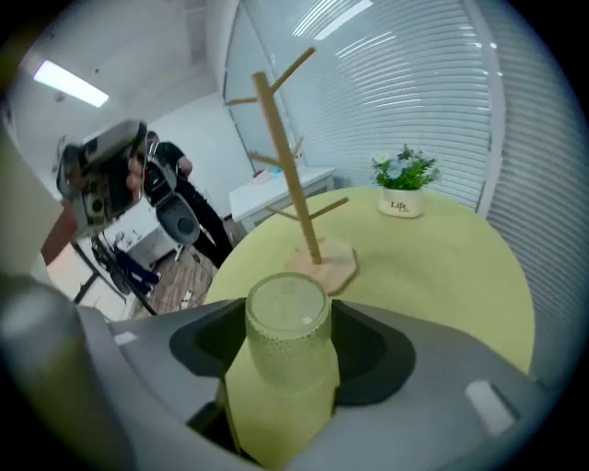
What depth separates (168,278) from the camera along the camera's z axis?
1.99 m

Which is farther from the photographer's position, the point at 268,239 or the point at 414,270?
the point at 268,239

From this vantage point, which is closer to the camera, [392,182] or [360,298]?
[360,298]

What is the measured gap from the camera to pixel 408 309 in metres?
0.17

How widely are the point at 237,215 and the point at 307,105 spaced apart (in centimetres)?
75.2

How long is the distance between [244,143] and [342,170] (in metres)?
2.35

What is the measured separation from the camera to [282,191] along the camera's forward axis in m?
0.67

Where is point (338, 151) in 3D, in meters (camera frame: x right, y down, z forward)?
(0.251, -0.463, 0.690)

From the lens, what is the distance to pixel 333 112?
21.53 inches

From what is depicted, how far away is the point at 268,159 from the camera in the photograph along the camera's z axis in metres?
0.16

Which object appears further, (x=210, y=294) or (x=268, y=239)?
(x=268, y=239)

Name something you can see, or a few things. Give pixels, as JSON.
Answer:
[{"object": "textured glass cup", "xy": [287, 340]}]

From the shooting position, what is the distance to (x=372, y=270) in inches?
9.73

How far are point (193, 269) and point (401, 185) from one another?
8.582 feet

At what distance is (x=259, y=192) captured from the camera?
79.9cm

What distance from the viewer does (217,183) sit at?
262.3 centimetres

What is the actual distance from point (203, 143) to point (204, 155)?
238mm

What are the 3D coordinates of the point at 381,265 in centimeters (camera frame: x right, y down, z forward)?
(17.7, 6.3, 24.8)
